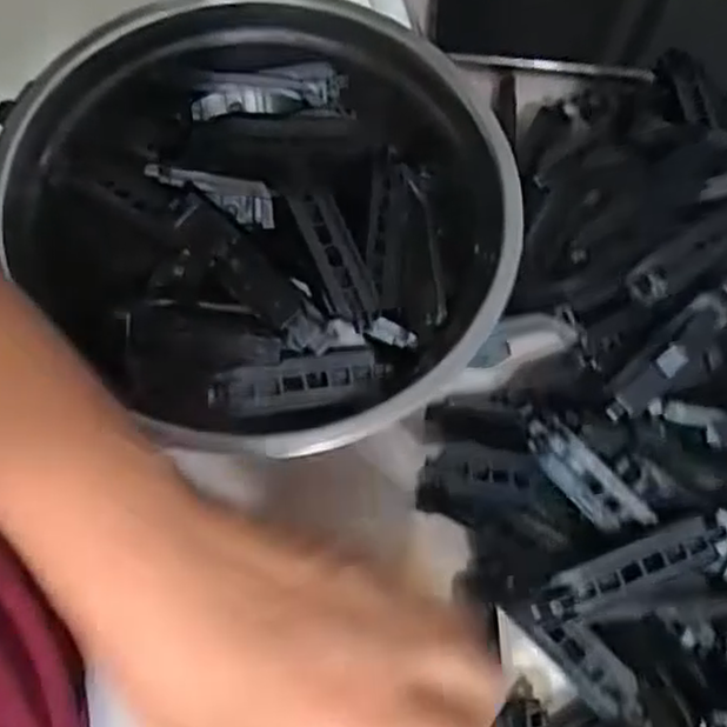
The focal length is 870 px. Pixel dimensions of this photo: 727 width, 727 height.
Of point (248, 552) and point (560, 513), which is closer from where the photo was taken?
point (248, 552)

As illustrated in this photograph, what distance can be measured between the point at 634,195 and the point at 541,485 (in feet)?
0.474

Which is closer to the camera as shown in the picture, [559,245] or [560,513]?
[560,513]

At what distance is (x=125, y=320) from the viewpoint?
325 millimetres

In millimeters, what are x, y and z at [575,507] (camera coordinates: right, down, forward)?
(83, 56, 338)

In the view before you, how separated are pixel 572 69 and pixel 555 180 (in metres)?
0.081

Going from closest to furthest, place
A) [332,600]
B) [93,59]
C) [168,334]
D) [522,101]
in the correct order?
[332,600]
[168,334]
[93,59]
[522,101]

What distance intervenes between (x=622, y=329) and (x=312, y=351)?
0.131 m

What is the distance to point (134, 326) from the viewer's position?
32.8 cm

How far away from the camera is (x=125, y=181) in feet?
1.150

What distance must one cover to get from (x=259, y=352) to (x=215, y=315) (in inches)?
0.90

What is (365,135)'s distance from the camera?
352 mm

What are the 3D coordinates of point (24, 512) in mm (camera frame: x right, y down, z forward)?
(-90, 40, 234)

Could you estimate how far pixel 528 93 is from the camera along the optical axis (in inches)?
17.26

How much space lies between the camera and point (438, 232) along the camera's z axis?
1.194 ft

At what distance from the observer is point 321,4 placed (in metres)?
0.376

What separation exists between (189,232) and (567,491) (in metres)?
0.179

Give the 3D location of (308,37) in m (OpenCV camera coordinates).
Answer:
(-0.024, -0.144, 0.383)

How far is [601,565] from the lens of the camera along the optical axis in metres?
0.319

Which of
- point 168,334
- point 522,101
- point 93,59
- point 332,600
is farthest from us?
point 522,101

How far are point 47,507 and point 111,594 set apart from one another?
0.029 metres

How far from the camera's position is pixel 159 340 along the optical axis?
0.328 metres
